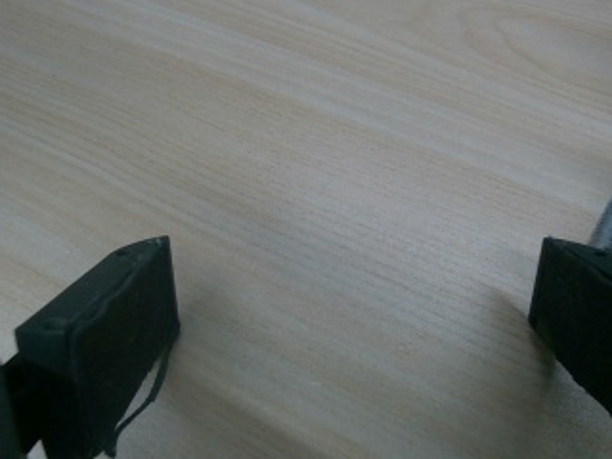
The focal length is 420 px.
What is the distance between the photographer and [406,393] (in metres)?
0.094

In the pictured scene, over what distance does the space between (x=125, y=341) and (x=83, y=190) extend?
70 millimetres

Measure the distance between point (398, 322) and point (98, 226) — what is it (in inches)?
3.34

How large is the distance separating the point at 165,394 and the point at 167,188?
0.057 metres

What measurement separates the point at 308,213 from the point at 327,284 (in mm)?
21

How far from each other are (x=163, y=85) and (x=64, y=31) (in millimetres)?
50

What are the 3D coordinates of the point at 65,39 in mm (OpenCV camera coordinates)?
(-87, -70, 153)

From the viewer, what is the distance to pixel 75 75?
0.472ft

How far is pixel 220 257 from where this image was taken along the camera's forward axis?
11.1cm

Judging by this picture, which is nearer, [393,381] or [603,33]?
[393,381]

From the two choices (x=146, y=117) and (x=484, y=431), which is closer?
(x=484, y=431)

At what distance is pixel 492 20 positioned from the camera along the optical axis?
15.2 centimetres

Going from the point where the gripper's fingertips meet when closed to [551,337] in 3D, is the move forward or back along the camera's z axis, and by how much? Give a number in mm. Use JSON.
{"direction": "back", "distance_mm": 30}

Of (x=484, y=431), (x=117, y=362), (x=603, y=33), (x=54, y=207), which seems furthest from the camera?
(x=603, y=33)

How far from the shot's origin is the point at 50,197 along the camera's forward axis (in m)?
0.121

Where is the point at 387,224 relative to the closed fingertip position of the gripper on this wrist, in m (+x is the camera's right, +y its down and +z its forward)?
(0.011, -0.008, 0.002)

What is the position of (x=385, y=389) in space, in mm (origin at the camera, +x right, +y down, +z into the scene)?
(18, 37, 94)

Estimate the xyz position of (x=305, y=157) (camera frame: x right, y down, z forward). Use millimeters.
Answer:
(0, -22, 125)

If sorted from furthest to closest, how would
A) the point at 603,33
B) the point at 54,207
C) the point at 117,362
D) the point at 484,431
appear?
1. the point at 603,33
2. the point at 54,207
3. the point at 484,431
4. the point at 117,362

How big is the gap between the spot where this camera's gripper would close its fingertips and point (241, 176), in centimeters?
3.9

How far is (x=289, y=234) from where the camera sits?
11.3 cm

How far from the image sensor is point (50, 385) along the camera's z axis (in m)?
0.058

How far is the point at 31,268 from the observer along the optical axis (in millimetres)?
111

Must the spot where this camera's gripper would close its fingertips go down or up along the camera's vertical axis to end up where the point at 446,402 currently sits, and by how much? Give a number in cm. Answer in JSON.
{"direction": "down", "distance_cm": 3.3}

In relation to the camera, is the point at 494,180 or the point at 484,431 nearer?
the point at 484,431

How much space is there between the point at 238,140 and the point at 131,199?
0.036 meters

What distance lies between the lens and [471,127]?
129 mm
